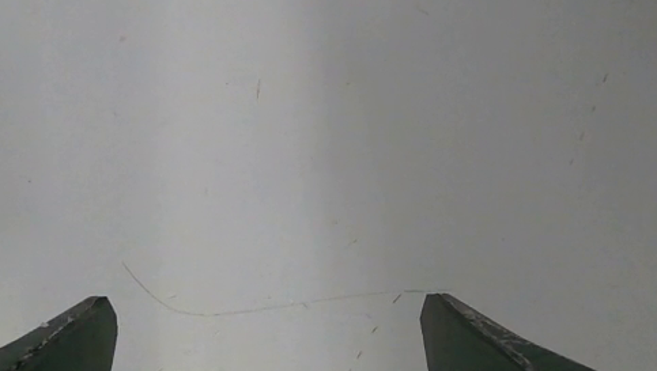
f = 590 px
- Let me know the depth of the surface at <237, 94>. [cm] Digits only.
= 29.0
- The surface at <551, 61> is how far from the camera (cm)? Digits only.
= 31.9
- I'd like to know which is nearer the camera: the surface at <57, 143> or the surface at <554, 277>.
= surface at <57, 143>
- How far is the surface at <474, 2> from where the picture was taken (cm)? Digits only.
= 31.1
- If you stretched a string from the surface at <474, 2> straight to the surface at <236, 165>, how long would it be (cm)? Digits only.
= 14.6
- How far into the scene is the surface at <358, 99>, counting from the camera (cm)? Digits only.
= 30.1
